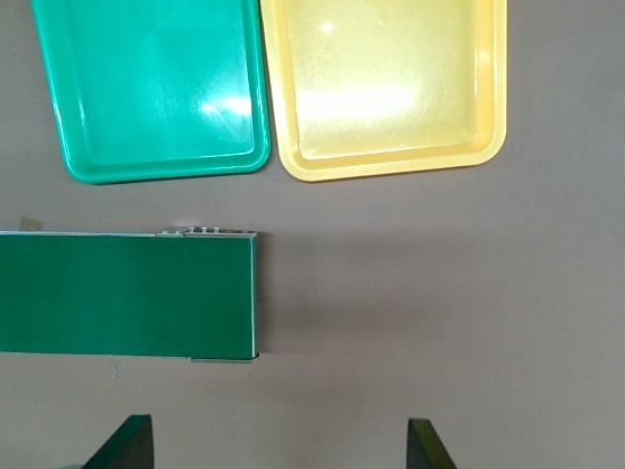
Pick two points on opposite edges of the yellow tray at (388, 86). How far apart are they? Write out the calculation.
Real span ≈ 26.7 cm
Opposite edges: (272, 90), (505, 90)
Apparent span = 505 - 272 = 233 px
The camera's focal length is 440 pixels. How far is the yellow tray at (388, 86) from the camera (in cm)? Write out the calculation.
Distance = focal length · real span / apparent span = 440 · 26.7 / 233 = 50.4 cm
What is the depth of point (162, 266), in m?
0.51
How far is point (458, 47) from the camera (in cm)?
50.1
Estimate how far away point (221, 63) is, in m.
0.51
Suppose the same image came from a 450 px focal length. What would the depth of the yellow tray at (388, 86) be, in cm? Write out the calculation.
Distance = focal length · real span / apparent span = 450 · 26.7 / 233 = 51.6 cm
